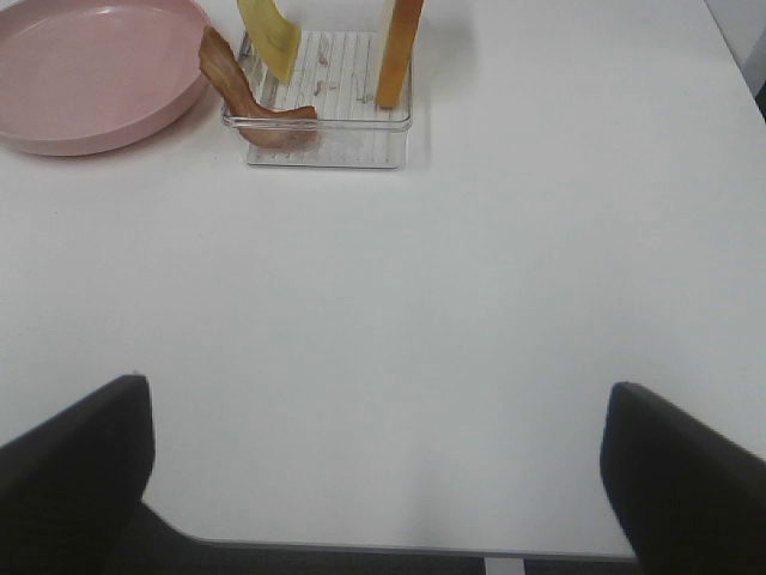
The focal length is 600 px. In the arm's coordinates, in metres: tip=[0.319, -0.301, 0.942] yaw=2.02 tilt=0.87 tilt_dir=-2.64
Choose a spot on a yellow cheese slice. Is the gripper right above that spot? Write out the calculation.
Yellow cheese slice: pixel (275, 36)
Where the gripper would land: (396, 529)
Offset right in the picture ≈ -0.095 m
Offset up in the picture ≈ 0.377 m
Picture right, in the arm's axes = (cos(yaw), sin(yaw)) = (cos(2.02), sin(2.02)) = (-0.434, 0.901)
Picture up, in the arm's axes = (-sin(yaw), cos(yaw)) = (-0.901, -0.434)
Move = offset right × picture right + offset up × picture up = -0.095 × (-0.434, 0.901) + 0.377 × (-0.901, -0.434) = (-0.298, -0.249) m
Goal = tip + move = (0.319, -0.301) + (-0.298, -0.249) = (0.021, -0.550) m
Length of the move = √((-0.298)² + (-0.249)²) = 0.388 m
Lined up (within 0.02 m)? 0.388 ≥ 0.02, so no
